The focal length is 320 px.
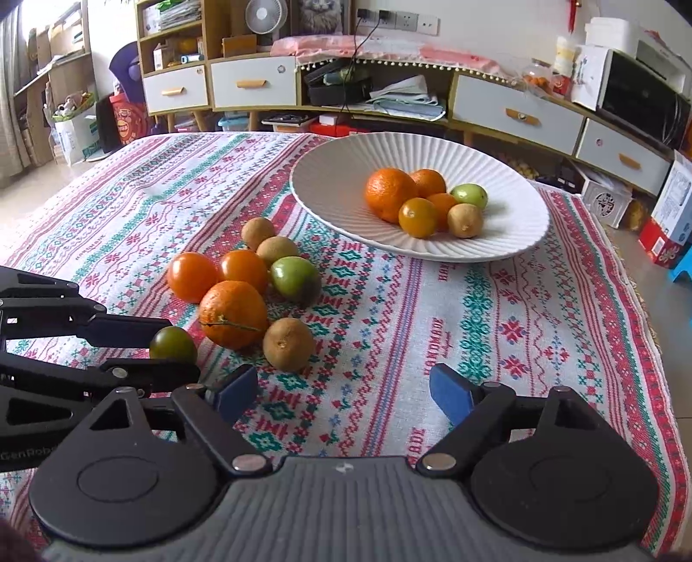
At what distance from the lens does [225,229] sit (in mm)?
249

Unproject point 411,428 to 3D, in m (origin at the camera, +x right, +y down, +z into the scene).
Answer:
(0.033, 0.065, 0.143)

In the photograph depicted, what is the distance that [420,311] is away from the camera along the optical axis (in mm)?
196

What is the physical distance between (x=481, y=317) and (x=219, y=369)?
0.159m

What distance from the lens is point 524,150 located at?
1.111 meters

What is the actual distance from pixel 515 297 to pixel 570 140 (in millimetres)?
1079

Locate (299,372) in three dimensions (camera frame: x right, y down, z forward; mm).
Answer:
(-23, 41, 166)

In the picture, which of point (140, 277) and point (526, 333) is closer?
point (526, 333)

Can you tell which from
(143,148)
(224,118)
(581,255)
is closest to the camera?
(581,255)

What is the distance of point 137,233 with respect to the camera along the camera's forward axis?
251 millimetres

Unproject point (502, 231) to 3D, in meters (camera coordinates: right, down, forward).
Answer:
(0.119, -0.047, 0.217)

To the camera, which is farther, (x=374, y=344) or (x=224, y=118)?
(x=224, y=118)

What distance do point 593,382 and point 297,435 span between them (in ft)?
0.580

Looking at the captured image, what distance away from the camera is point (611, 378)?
0.488 ft

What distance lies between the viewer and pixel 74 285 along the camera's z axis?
0.468ft

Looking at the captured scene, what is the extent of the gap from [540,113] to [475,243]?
1.007 metres

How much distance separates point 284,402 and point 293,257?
3.47 inches

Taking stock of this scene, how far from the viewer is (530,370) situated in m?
0.159

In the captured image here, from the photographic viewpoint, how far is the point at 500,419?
0.071 metres

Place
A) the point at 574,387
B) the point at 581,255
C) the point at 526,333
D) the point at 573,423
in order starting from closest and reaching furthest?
1. the point at 573,423
2. the point at 574,387
3. the point at 526,333
4. the point at 581,255

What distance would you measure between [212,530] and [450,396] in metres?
0.097

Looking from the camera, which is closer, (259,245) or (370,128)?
(259,245)

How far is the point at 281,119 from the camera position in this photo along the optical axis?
1094mm
